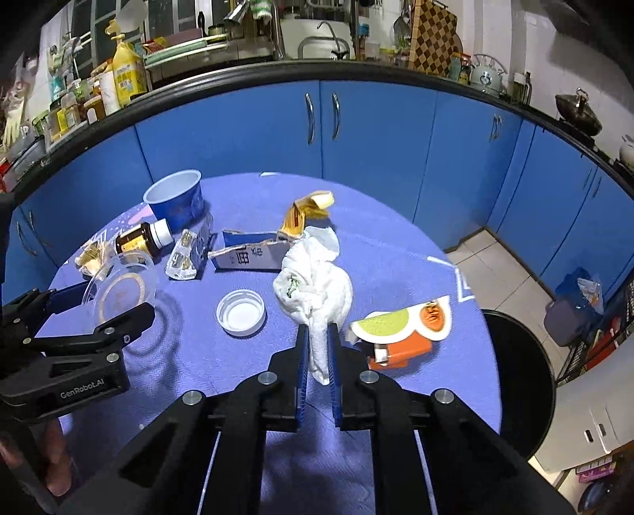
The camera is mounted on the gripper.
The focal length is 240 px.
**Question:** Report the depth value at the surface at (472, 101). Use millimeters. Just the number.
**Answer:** 533

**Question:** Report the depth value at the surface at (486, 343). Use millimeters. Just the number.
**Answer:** 169

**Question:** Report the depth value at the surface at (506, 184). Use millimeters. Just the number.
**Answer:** 963

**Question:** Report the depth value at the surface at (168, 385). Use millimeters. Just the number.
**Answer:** 151

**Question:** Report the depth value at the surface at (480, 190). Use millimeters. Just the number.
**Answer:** 898

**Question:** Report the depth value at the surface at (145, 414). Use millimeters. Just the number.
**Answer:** 131

